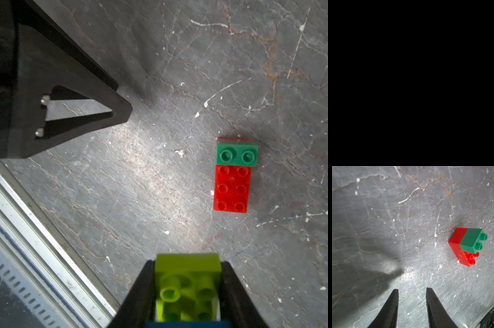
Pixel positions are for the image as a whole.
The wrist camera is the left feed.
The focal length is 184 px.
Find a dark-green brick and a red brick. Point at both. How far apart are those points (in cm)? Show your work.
Dark-green brick: pixel (238, 154), depth ≈ 14.3 cm
Red brick: pixel (231, 189), depth ≈ 16.6 cm
Difference across the image ≈ 2.8 cm
Depth difference = 16.6 - 14.3 = 2.3 cm
Distance = sqrt(difference across the image^2 + depth difference^2) = sqrt(2.8^2 + 2.3^2) = 3.6 cm
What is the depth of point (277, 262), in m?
0.202
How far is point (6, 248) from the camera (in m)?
0.262
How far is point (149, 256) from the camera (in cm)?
22.6
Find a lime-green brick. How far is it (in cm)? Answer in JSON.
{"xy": [188, 284], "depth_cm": 8.6}
